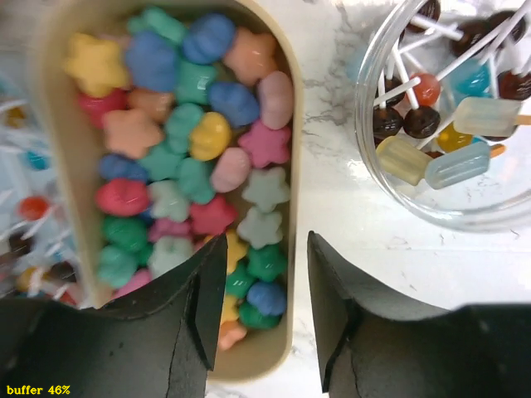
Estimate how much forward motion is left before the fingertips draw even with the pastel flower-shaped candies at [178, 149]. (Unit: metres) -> 0.034 m
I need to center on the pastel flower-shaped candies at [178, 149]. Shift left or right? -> Left
